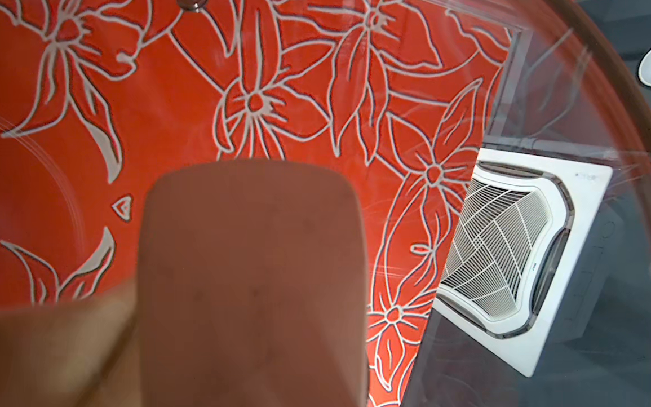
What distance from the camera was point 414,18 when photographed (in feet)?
2.42

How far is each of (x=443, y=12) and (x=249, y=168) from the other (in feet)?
2.57

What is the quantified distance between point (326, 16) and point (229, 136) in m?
0.25

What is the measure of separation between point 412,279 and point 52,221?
28.05 inches

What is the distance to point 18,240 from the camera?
548 mm

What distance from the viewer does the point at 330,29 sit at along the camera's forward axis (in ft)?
2.23

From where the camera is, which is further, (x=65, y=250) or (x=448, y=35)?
(x=448, y=35)

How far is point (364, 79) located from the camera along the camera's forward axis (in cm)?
72.2

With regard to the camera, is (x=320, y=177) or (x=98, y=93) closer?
(x=320, y=177)

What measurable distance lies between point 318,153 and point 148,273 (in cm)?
65.7

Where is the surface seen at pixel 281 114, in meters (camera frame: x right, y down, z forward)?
(-0.082, -0.145, 0.674)

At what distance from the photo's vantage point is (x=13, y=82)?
20.04 inches

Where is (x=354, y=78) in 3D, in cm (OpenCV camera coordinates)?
(4.4, -20.6, 71.5)

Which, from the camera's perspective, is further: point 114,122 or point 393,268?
point 393,268

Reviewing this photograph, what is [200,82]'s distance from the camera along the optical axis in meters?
0.61

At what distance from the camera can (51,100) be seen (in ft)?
1.75

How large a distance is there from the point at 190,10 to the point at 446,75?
0.48m

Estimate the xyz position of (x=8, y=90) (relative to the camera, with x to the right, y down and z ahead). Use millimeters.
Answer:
(-483, -164, 508)

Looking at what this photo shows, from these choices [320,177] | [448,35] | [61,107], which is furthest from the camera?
[448,35]

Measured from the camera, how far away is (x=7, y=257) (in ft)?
1.79

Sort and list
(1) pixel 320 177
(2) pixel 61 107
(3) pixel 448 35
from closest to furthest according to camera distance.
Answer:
(1) pixel 320 177 → (2) pixel 61 107 → (3) pixel 448 35

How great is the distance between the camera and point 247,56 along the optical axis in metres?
0.63

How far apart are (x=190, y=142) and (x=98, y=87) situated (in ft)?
0.54
